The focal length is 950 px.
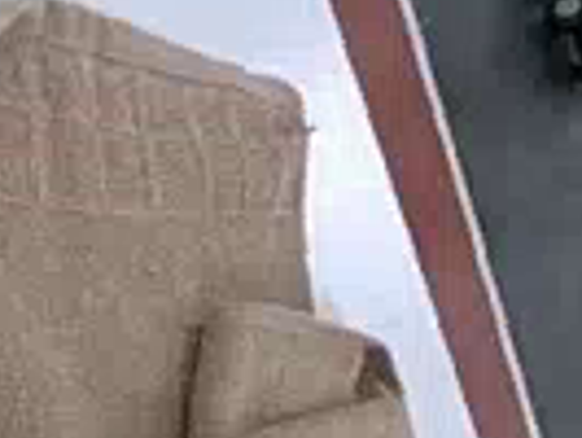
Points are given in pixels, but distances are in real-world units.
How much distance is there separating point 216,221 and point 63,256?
0.08m

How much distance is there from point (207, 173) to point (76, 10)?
81 millimetres

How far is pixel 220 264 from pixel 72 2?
0.372ft

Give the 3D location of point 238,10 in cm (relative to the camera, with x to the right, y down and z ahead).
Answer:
(-2.6, -9.9, 44.9)

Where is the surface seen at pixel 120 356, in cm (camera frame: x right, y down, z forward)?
(-5.8, 4.7, 32.1)

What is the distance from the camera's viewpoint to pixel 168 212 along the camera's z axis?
0.34 metres

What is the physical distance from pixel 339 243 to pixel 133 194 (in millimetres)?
184

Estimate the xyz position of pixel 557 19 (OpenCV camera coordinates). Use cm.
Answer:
(136.1, -102.3, 489.6)

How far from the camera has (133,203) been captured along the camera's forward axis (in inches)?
13.06

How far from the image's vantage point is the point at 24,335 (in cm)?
29.1

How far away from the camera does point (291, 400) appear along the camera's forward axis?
1.234 ft

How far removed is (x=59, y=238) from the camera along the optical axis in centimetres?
30.6

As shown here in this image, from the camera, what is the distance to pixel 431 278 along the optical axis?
285.4 centimetres

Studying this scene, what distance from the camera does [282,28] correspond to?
19.00 inches

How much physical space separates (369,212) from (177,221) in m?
0.20

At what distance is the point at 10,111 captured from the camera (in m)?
0.30

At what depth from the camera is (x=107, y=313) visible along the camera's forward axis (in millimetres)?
318
